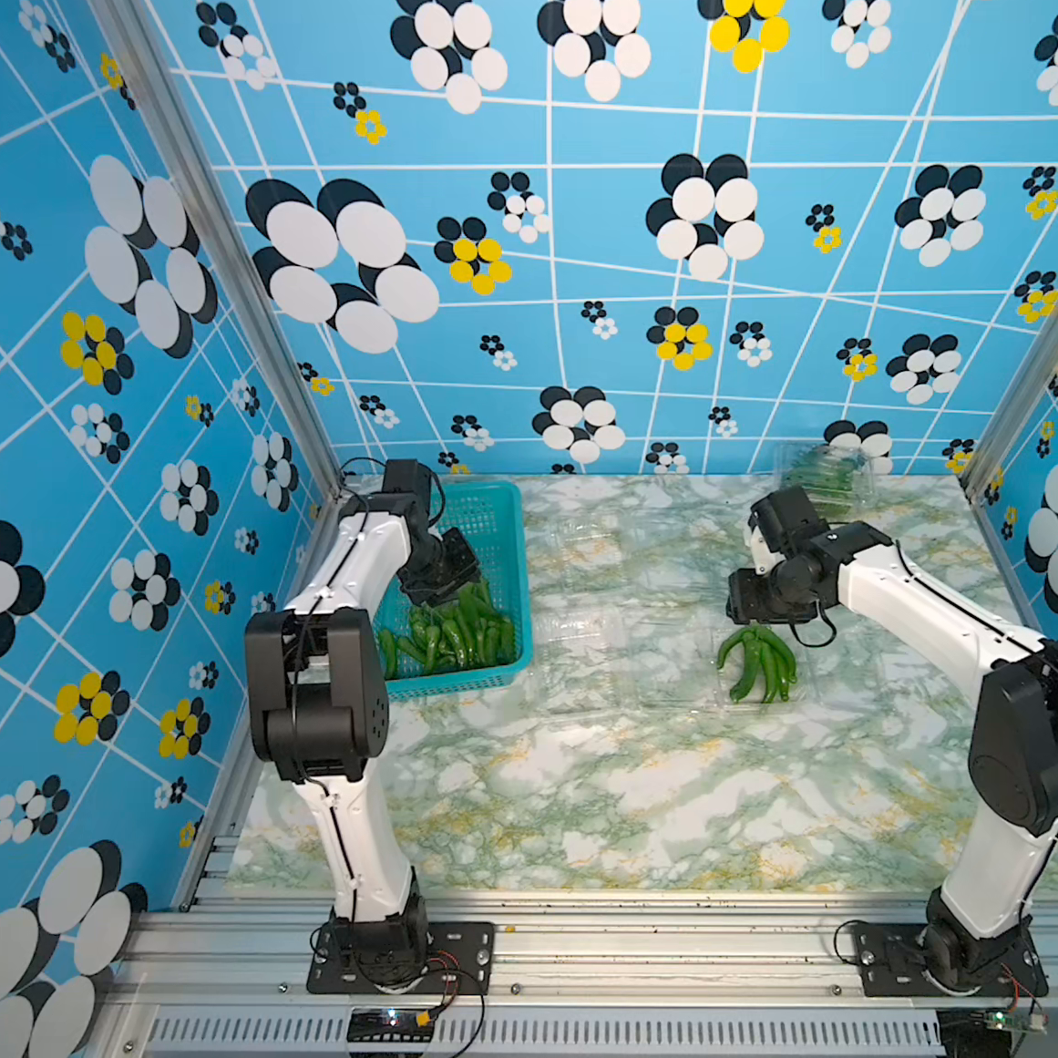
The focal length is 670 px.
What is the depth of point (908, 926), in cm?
76.7
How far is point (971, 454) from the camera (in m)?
1.22
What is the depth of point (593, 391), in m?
1.13
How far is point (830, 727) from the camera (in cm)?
92.9
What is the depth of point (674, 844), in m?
0.83
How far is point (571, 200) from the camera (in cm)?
89.4
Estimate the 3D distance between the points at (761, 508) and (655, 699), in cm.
34.3
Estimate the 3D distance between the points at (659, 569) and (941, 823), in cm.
52.4
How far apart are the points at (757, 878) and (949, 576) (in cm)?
58.0
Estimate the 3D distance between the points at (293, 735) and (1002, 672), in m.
0.54
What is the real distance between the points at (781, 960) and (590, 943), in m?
0.22
